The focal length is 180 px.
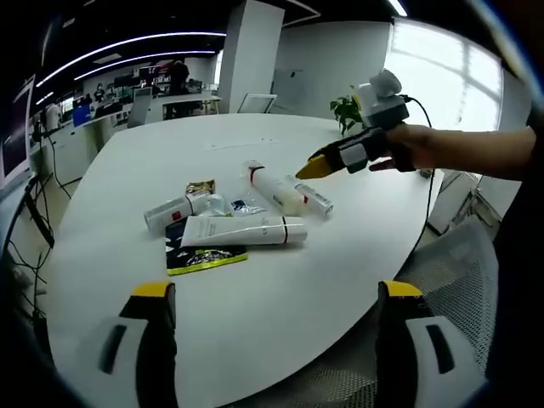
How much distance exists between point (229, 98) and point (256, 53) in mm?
896

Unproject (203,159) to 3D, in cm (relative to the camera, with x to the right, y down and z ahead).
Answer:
(-20.5, -12.5, 47.1)

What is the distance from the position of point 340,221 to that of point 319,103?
3.024 meters

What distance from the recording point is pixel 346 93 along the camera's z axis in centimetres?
226.7

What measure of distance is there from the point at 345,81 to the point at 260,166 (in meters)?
2.791

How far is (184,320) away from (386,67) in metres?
3.017

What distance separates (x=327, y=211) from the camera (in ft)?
1.105

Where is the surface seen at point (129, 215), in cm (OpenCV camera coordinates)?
(-28.0, 2.3, 25.9)

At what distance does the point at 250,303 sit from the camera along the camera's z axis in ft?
0.630

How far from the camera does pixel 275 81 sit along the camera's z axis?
326.4cm

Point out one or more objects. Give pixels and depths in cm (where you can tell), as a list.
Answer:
- grey mesh chair [476,280]
- potted plant [344,110]: 90.6 cm
- long white tube [242,229]: 25.5 cm
- small red-labelled tube [166,212]: 24.6 cm
- cream bottle [272,189]: 34.3 cm
- slim clear bottle [312,201]

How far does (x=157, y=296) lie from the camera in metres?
0.074

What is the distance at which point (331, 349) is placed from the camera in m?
0.155

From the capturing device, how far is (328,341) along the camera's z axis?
160 mm

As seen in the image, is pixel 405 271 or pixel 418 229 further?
pixel 418 229

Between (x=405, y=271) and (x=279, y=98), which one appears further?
(x=279, y=98)

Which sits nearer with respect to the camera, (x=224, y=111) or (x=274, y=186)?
(x=274, y=186)

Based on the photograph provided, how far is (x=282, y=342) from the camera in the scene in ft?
0.514
